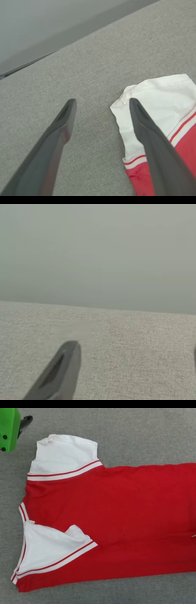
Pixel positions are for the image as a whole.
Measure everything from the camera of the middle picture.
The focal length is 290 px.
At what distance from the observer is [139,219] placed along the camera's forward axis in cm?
46.7

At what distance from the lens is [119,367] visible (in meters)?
0.265

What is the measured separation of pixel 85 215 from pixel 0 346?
280 millimetres

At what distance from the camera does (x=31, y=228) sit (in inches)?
21.10

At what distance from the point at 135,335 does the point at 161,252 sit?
8.79 inches

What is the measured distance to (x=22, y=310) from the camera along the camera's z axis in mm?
364

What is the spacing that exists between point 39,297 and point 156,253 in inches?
10.39

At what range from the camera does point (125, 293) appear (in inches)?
21.48

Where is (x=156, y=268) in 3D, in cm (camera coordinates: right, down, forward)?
(10.2, -5.8, 50.1)

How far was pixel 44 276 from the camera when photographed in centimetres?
58.5

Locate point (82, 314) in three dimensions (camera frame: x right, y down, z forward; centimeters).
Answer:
(-1.9, 1.5, 35.1)

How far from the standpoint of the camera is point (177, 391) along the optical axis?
23.8cm

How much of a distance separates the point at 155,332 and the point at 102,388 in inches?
3.82

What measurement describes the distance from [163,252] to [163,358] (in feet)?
0.831

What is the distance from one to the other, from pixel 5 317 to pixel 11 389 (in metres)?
0.123

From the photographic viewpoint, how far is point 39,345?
0.973 feet

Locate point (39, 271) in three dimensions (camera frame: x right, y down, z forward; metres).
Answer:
(-0.114, -0.058, 0.582)

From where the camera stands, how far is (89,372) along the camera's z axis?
26.0 cm
